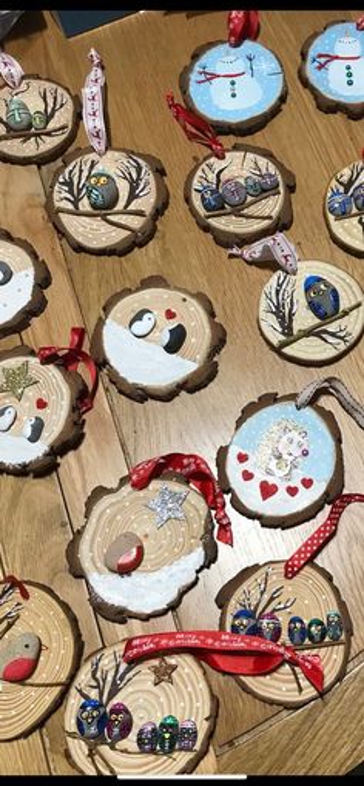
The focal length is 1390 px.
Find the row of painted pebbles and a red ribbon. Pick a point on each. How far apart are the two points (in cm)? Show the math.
Row of painted pebbles: pixel (295, 628), depth ≈ 92.4 cm
Red ribbon: pixel (229, 652), depth ≈ 92.5 cm
Gap in the image plane ≈ 4.7 cm
Depth gap = 92.5 - 92.4 = 0.1 cm
Total distance = sqrt(gap in the image plane^2 + depth gap^2) = sqrt(4.7^2 + 0.1^2) = 4.7 cm
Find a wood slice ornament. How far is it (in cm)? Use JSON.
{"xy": [105, 187], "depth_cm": 103.3}
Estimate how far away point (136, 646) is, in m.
0.92
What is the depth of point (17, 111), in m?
1.07
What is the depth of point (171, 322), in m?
1.00
